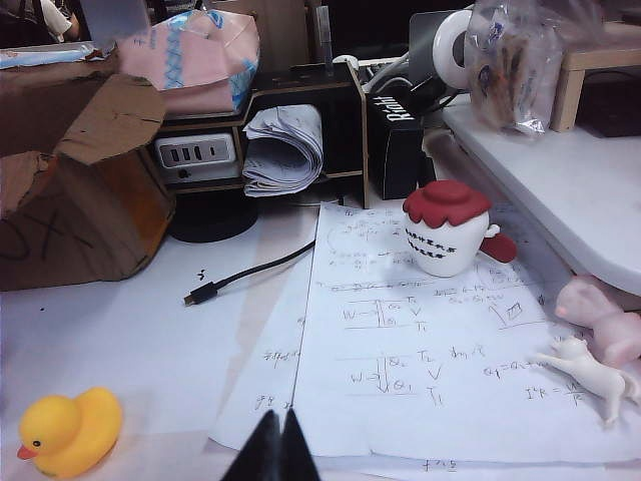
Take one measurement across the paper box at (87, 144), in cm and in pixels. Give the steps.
True size ~ 19.0 cm
Edge pixels: (87, 62), (87, 281)
Size in the image = 281 - 62 = 219 px
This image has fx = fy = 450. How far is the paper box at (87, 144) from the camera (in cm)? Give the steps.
Depth = focal length * true size / size in the image = 450 * 19.0 / 219 = 39.0 cm
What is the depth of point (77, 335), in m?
0.351
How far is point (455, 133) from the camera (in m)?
0.564
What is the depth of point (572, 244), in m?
0.323
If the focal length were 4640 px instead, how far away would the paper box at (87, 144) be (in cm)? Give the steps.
Depth = focal length * true size / size in the image = 4640 * 19.0 / 219 = 402.6 cm
